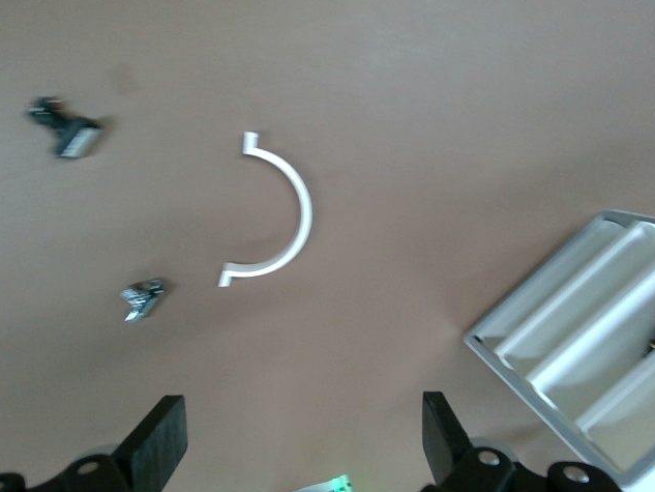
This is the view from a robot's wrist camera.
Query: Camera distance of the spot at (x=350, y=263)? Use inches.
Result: 21.6 in
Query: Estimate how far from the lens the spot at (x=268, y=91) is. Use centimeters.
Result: 47.6 cm
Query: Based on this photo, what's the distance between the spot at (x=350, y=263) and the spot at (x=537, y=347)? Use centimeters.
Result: 26.6 cm
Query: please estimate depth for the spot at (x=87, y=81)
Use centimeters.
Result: 44.5 cm
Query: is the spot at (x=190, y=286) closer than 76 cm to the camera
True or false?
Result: True
